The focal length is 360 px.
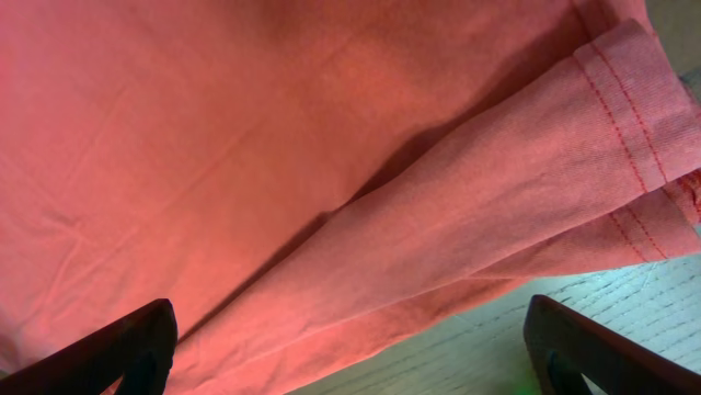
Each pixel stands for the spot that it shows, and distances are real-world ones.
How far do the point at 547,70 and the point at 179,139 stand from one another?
18.7 centimetres

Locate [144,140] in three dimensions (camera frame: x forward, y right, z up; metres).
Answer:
(0.210, -0.121, 0.033)

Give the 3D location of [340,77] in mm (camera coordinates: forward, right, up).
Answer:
(162, -3, 54)

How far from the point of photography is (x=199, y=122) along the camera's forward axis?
0.193m

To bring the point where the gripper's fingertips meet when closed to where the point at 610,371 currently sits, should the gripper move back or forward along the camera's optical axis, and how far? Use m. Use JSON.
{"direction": "back", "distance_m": 0.031}

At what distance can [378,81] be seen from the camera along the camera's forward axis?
6.23 inches

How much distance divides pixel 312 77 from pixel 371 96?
29 mm

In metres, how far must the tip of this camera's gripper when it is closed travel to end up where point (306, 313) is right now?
0.143

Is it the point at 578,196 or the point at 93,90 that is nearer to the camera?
the point at 578,196

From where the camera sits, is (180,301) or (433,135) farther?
(180,301)

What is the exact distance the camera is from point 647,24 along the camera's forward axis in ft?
0.411

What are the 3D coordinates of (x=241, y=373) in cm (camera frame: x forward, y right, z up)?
(29.6, -8.9, -14.8)

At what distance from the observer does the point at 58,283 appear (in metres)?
0.308

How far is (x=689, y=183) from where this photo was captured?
0.128 meters

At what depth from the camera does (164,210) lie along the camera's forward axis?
0.758 feet

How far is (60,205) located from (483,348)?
0.308 m

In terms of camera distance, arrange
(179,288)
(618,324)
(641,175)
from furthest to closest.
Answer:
(179,288) > (618,324) > (641,175)

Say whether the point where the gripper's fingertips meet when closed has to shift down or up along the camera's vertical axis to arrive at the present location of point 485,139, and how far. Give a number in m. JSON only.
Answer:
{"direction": "up", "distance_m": 0.057}

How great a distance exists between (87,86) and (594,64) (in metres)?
0.248

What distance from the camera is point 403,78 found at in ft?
0.507

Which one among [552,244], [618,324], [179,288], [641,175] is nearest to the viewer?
[641,175]

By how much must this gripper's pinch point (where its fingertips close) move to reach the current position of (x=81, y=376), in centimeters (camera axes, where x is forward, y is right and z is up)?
(-2.9, -4.9, 0.1)

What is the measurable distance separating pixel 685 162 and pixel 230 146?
0.636ft

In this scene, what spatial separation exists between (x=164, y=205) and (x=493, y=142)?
7.84 inches

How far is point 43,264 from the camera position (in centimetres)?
30.0

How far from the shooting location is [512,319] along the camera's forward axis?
20.2 cm
